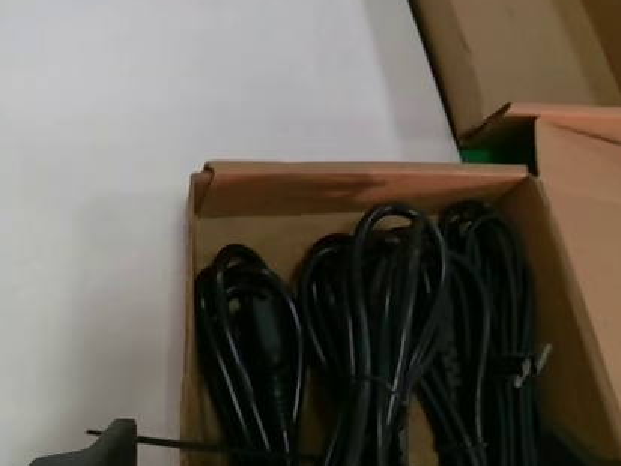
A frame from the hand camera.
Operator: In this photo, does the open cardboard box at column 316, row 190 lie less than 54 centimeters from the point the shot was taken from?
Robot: yes
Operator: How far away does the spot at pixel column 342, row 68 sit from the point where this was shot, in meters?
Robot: The camera is 0.376 meters from the spot at pixel column 342, row 68.
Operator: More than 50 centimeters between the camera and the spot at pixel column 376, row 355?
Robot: no
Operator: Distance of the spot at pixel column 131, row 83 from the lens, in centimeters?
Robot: Approximately 32.2 centimeters.
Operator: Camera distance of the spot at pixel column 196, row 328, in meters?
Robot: About 0.275 meters.
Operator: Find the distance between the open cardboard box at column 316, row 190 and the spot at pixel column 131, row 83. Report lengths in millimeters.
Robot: 123 millimeters or so.
